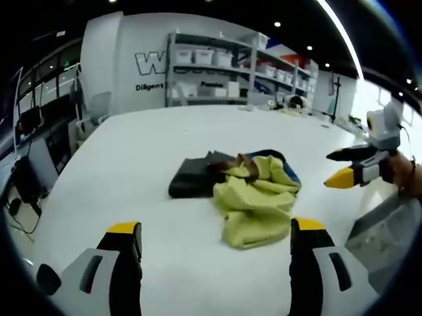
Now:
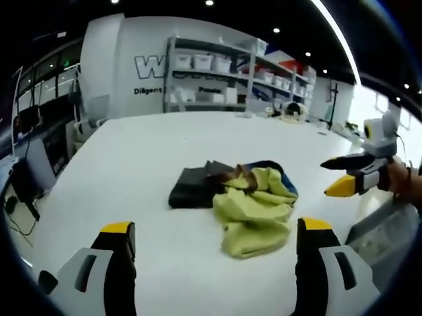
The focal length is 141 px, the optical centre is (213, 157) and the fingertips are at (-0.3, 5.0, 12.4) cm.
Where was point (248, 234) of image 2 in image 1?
[249, 223]
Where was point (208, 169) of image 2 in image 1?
[208, 159]
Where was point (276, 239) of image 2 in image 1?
[279, 228]
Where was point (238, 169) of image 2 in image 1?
[239, 158]
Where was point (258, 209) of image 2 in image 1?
[259, 198]
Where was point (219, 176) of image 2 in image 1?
[220, 165]
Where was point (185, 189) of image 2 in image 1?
[185, 179]
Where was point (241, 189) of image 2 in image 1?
[242, 177]
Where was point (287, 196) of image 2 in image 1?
[290, 185]
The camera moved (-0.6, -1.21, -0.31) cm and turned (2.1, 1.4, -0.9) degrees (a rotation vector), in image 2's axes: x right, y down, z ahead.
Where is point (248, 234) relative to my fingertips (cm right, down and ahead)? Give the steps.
Same point in image 1: (249, 223)
Lens distortion: too large to triangulate
Estimated depth ≈ 19.1 cm
Right of the camera ≈ 5.4 cm
Down from the camera ≈ 11.9 cm
From the fingertips = (right, down, depth) − fingertips = (5.4, 11.9, 19.1) − (-0.3, 5.0, 12.4) = (5.7, 6.9, 6.7) cm
If I closed now, would that point be between the fingertips? no
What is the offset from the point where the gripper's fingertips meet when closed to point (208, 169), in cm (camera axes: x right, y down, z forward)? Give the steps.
Same point in image 1: (208, 159)
Lens distortion: small
Without the rotation = (208, 159) rotated by (-2.1, -1.4, 0.9) degrees = (204, 164)
Disparity in y = 164 − 169 = -5 px, too small to triangulate
Estimated depth ≈ 33.1 cm
Right of the camera ≈ -1.4 cm
Down from the camera ≈ 2.8 cm
From the fingertips = (right, down, depth) − fingertips = (-1.4, 2.8, 33.1) − (-0.3, 5.0, 12.4) = (-1.1, -2.2, 20.7) cm
If I closed now, would that point be between the fingertips? no
